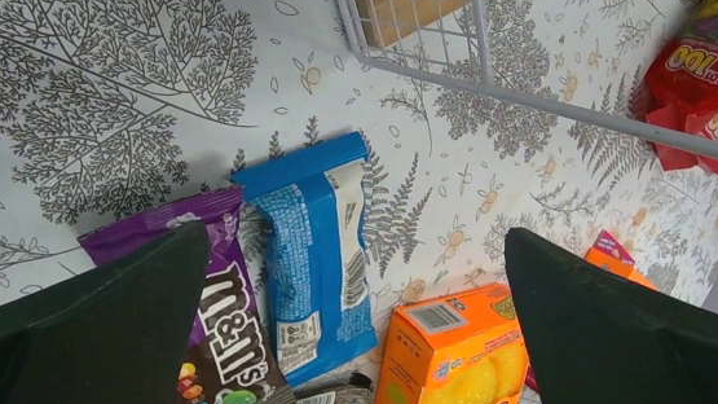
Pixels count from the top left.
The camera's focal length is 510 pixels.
the blue pack seen at (308, 190) sideways correction = Left 0.022 m.
the purple packet distance from fingertips = 0.141 m.
axial distance tip to the blue pack seen at (308, 190) = 0.057 m.
